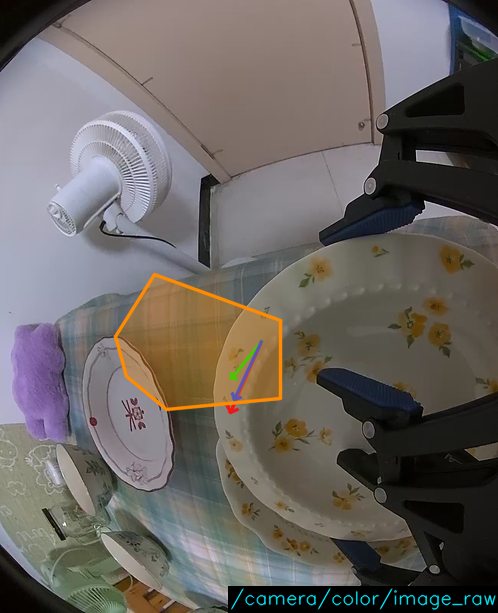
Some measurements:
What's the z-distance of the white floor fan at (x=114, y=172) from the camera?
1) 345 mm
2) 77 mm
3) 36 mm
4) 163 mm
1
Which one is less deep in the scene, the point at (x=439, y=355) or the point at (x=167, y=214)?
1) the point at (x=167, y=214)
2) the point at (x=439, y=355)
2
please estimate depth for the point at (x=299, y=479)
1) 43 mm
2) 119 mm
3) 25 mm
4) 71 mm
2
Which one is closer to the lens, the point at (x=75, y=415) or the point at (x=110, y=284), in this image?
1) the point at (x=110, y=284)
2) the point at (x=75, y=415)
2
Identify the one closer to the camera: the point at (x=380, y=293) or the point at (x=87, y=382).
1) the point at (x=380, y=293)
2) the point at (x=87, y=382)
1
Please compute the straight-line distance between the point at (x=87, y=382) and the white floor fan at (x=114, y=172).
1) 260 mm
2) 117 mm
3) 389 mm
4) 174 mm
3
